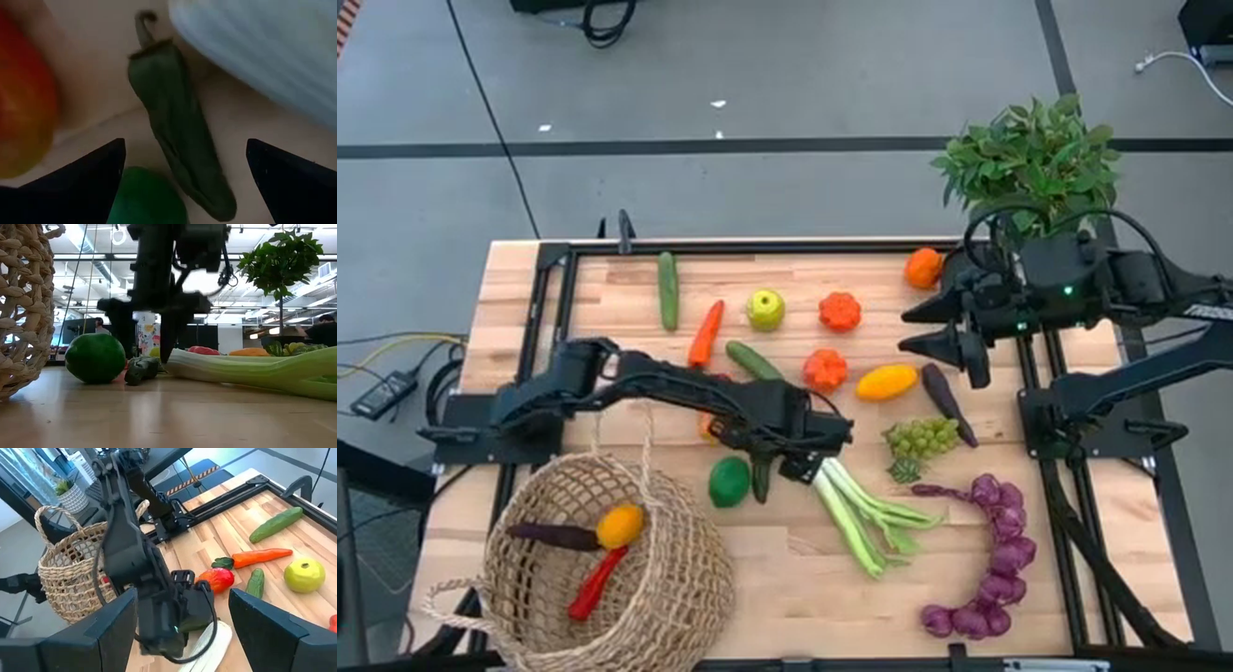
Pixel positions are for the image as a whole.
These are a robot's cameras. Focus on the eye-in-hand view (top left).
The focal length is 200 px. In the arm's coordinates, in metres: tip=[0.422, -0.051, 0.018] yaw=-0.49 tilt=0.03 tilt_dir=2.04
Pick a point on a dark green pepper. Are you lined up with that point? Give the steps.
Dark green pepper: at (180, 134)
Going straight down, the gripper lands at: (187, 142)
Gap right in the image ≈ -0.004 m
Gap up in the image ≈ 0.005 m
Image right, in the arm's axes = (cos(yaw), sin(yaw)) = (cos(-0.49), sin(-0.49)) = (0.882, -0.471)
Image up, in the arm's axes = (-sin(yaw), cos(yaw)) = (0.471, 0.882)
Move = gap right × image right + gap up × image up = -0.004 × (0.882, -0.471) + 0.005 × (0.471, 0.882) = (-0.001, 0.006) m
Target = tip + move = (0.422, -0.051) + (-0.001, 0.006) = (0.421, -0.045) m
Distance to move = √((-0.001)² + 0.006²) = 0.006 m
Lined up (within 0.02 m)? 0.006 < 0.02, so yes
